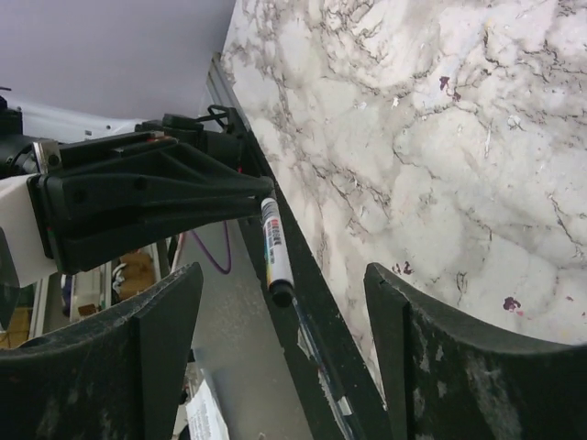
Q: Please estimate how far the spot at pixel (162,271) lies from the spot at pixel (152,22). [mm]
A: 2089
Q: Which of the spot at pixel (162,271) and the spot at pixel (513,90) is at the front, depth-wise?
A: spot at pixel (513,90)
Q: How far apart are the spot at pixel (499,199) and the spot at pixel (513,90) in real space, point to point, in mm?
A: 64
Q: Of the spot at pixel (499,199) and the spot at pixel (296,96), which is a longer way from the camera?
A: spot at pixel (296,96)
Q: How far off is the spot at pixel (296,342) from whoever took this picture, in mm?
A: 405
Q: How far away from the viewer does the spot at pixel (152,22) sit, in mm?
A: 649
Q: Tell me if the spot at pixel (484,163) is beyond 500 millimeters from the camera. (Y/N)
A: N
